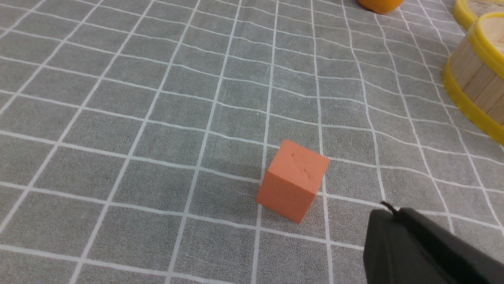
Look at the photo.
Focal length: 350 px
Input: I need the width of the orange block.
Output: Something like 3.3 cm.
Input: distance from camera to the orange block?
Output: 21.7 cm or so.
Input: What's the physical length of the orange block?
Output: close to 4.7 cm
